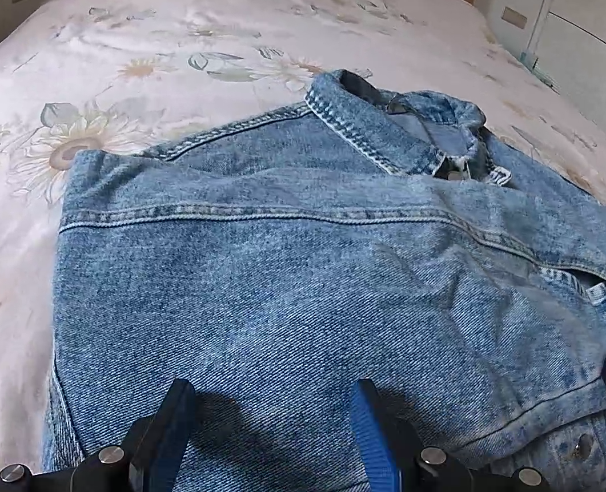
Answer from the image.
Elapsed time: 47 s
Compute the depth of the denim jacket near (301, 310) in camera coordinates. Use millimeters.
approximately 133 mm
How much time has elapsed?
47 seconds
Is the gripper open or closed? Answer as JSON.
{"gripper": "open"}
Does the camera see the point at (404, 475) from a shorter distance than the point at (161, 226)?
yes
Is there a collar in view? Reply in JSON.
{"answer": "yes"}
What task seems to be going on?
Folding clothing
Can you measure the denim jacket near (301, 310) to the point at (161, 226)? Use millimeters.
approximately 80 mm
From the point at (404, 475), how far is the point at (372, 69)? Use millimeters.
approximately 470 mm
